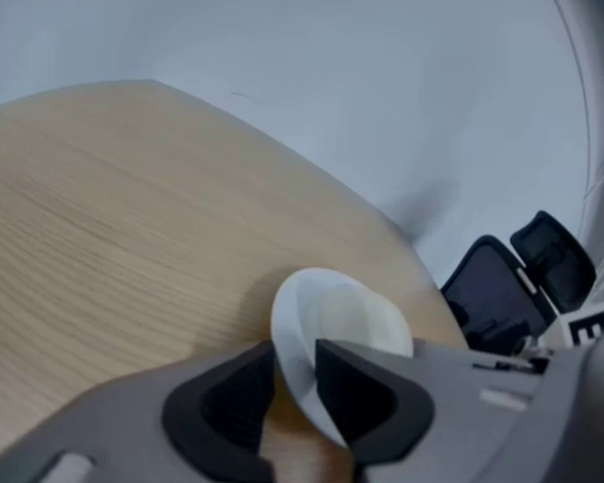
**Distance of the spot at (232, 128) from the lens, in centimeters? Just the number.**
35.7

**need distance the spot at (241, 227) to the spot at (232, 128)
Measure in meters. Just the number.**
0.302

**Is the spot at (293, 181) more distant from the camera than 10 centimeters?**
yes

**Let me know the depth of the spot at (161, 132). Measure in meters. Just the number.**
0.201

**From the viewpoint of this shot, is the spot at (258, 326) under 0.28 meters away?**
yes

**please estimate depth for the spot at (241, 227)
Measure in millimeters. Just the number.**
177

